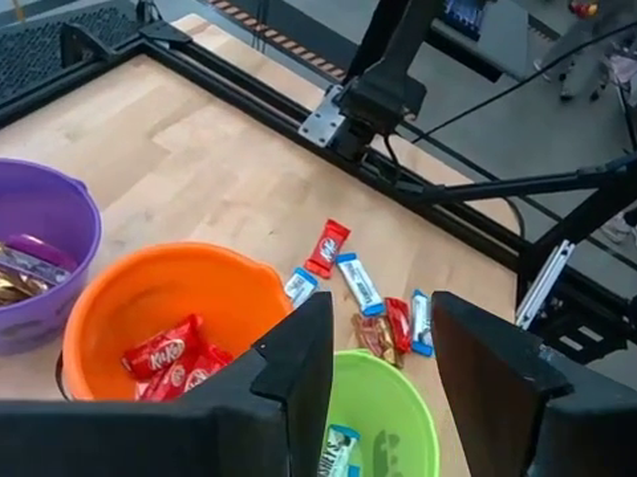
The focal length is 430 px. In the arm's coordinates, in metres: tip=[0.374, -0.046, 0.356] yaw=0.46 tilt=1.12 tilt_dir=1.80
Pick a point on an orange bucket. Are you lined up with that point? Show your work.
Orange bucket: at (167, 325)
Where the gripper would land if lowered vertically: below the picture
Error right in the picture ~ -0.050 m
Error up in the picture ~ 0.159 m
Picture right, in the arm's axes = (cos(yaw), sin(yaw)) = (cos(0.46), sin(0.46)) = (0.896, 0.444)
Picture up, in the arm's axes = (-sin(yaw), cos(yaw)) = (-0.444, 0.896)
Move = error right * picture right + error up * picture up = -0.050 * (0.896, 0.444) + 0.159 * (-0.444, 0.896) = (-0.115, 0.120) m
Goal = tip + move = (0.374, -0.046) + (-0.115, 0.120) = (0.259, 0.074) m
Distance to move = sqrt((-0.115)**2 + 0.120**2) = 0.166 m
Lined up (within 0.02 m)? 0.166 >= 0.02, so no
